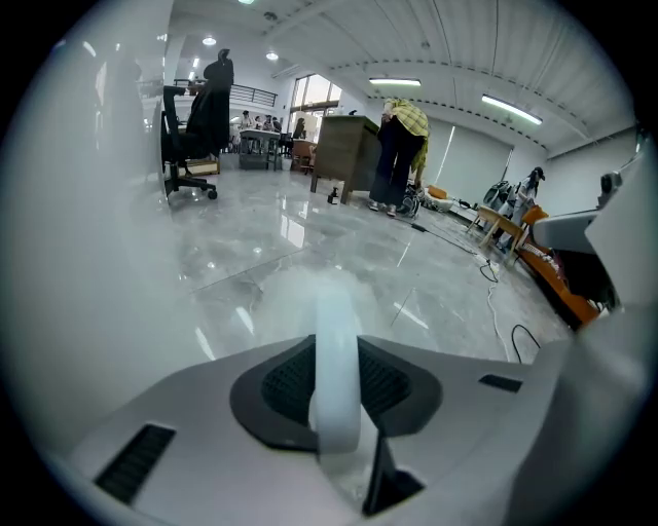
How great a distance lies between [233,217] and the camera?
0.72 m

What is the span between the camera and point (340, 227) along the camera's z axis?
845 millimetres

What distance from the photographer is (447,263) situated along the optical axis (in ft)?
2.52

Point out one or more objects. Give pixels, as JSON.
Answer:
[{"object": "handle", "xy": [338, 371]}]

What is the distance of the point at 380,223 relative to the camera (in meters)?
1.07

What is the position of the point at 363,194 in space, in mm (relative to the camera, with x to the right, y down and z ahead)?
(479, -917, 2015)

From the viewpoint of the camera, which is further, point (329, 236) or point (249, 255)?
point (329, 236)

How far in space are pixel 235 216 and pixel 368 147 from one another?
46.45 inches

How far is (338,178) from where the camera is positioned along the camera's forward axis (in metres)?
1.26

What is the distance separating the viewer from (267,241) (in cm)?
58.5

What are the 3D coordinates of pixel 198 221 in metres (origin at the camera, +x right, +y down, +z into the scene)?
(-0.634, -0.194, 0.617)

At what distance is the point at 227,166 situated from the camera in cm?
240.8

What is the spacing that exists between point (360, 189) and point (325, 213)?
622 mm

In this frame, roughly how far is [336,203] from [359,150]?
0.48 meters

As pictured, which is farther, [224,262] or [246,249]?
[246,249]

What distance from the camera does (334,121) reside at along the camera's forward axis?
1.05m

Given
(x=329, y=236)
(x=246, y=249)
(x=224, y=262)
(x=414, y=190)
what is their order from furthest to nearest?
(x=414, y=190) > (x=329, y=236) > (x=246, y=249) > (x=224, y=262)

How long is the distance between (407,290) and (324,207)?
86.0cm
